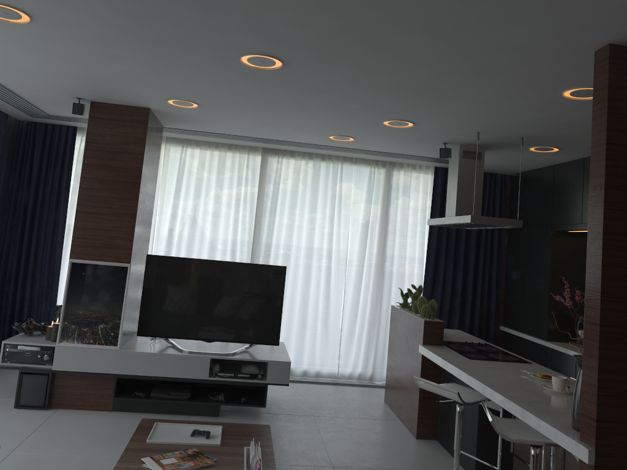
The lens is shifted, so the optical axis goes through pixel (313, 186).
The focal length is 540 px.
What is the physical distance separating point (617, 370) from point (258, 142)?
4231 millimetres

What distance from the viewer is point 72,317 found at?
443 cm

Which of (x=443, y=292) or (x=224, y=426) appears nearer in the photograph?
(x=224, y=426)

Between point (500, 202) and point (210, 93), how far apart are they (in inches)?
160

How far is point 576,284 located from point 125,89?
466 centimetres

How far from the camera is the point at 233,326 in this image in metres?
4.75

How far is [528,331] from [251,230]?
320 centimetres

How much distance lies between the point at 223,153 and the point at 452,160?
8.48 ft

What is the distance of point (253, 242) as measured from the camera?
6.16 meters

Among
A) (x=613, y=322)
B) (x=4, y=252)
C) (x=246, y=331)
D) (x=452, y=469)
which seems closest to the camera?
(x=613, y=322)

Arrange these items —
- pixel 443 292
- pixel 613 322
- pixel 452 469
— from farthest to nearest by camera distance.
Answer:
pixel 443 292
pixel 452 469
pixel 613 322

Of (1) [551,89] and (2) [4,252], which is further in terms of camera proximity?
(2) [4,252]

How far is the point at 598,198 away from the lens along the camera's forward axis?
2.44m

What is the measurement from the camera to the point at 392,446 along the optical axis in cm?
423

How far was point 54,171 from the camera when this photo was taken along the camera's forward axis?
19.4 ft

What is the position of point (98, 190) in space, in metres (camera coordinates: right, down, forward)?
(-1.82, 0.03, 4.57)

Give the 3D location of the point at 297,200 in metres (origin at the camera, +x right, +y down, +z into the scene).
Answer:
(-0.18, 0.16, 6.29)

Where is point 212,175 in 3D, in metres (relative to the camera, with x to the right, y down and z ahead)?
(-1.16, -0.13, 6.23)

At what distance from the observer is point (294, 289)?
242 inches

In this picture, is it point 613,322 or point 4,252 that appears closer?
point 613,322

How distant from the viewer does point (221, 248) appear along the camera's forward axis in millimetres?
6164

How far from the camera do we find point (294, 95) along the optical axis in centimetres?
387

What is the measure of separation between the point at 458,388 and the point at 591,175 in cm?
183
